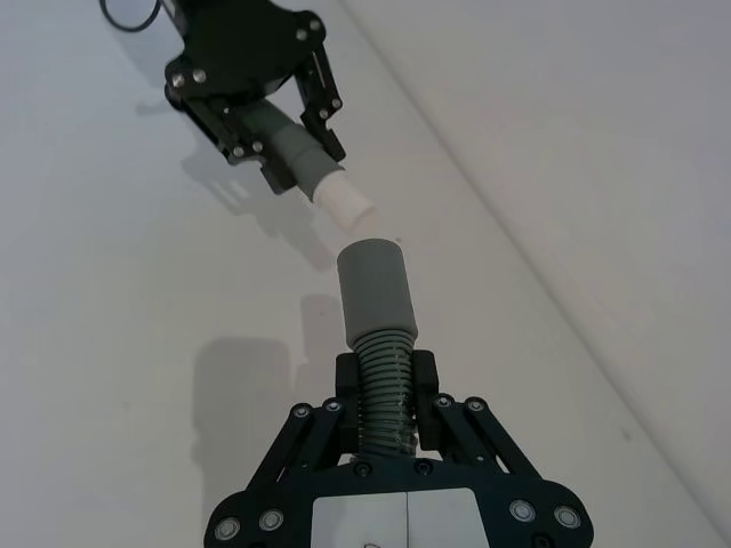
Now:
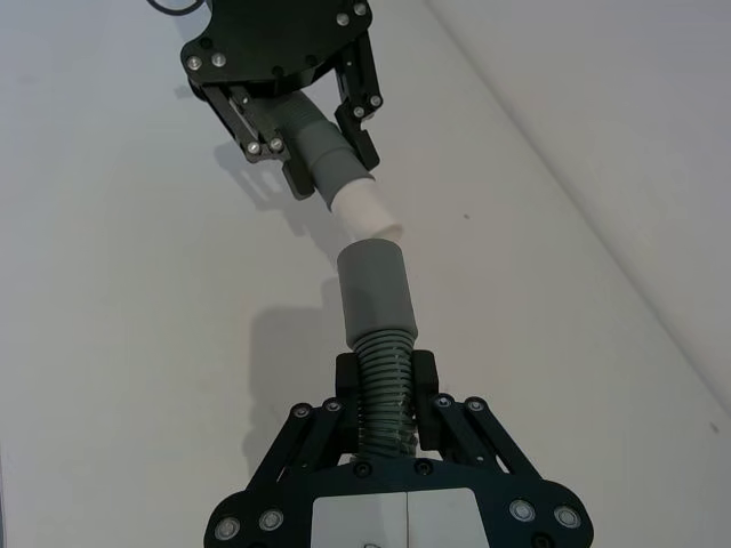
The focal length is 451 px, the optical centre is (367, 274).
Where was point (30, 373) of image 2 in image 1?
out of view
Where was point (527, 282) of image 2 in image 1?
[443, 303]
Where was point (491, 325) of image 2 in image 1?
hidden
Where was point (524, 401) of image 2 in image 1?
hidden
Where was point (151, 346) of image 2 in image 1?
[53, 378]
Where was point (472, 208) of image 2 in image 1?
[390, 234]
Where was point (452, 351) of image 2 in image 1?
hidden
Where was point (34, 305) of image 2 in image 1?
out of view
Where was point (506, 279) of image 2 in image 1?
[423, 300]
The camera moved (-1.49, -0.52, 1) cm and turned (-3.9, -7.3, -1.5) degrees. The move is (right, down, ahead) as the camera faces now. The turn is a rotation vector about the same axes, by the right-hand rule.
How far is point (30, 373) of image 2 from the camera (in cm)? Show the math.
In image 1: out of view, so can't triangulate
Estimated depth ≈ 20.5 cm
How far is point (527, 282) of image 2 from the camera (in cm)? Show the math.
In image 1: (443, 303)
Lens distortion: small
Corrected for the turn = (443, 303) rotated by (3.9, 7.3, 1.5) degrees = (503, 275)
Shift in x = 503 − 527 = -24 px
Pixels from centre = 503 − 367 = 136 px
Depth = (focal length × move right − pixels from centre × move ahead) ÷ shift = (451 × (-1.49) − 136 × 1) ÷ (-24) = (-671.99 − 136) ÷ (-24) = -807.99 ÷ (-24) = 33.7 cm
